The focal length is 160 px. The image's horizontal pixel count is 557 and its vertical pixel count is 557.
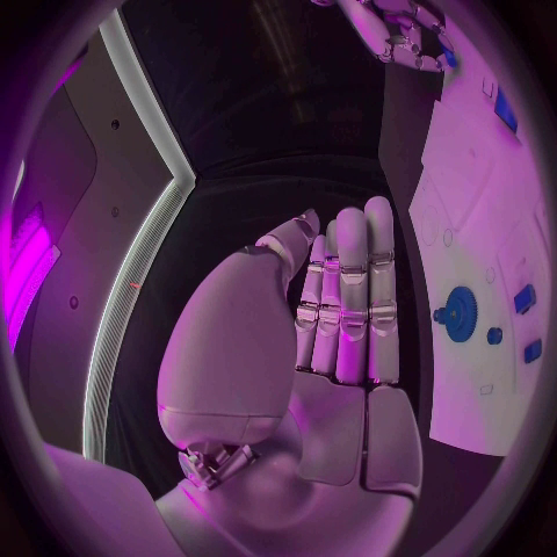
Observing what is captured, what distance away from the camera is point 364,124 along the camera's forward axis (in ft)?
2.335

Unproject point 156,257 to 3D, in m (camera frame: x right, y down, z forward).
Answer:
(-1.078, -0.149, 1.107)

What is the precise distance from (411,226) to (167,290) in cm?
125.7

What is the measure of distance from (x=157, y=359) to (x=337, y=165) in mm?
1507

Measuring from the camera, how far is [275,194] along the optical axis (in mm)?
935

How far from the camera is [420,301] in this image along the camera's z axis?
0.789ft

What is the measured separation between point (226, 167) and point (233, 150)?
16.0cm

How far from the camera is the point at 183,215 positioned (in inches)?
47.09

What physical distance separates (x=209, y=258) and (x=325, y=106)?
1041mm

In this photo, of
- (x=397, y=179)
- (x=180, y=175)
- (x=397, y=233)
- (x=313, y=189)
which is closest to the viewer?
(x=397, y=179)

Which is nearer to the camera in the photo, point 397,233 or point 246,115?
point 397,233

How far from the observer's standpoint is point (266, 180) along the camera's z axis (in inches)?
40.03

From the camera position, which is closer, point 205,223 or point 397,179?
point 397,179

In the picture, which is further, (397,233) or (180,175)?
(180,175)

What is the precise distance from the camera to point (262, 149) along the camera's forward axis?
1.064 metres

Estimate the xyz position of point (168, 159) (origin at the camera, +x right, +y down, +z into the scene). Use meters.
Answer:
(-1.070, -0.911, 1.117)

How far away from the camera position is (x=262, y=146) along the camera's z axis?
1.050 meters

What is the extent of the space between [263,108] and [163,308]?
1.276 metres

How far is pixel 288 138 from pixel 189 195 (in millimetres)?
1019

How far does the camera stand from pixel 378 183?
0.761m

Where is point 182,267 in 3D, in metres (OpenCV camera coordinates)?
(-0.658, -0.060, 0.939)

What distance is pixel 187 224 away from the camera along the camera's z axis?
111.8 cm

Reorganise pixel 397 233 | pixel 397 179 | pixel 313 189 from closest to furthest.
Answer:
pixel 397 179, pixel 397 233, pixel 313 189
